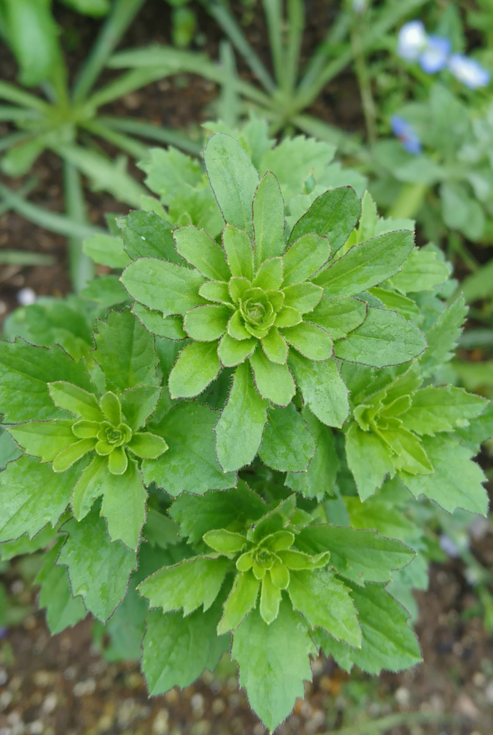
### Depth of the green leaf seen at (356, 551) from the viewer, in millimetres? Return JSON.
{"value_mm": 244}

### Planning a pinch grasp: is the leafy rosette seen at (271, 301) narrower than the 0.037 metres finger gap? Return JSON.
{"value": false}

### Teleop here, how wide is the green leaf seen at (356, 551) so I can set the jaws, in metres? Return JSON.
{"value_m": 0.015}

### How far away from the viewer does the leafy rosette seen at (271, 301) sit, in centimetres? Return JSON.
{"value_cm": 22.5}

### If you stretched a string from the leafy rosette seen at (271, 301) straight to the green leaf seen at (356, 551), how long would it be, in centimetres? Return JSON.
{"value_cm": 8.2}

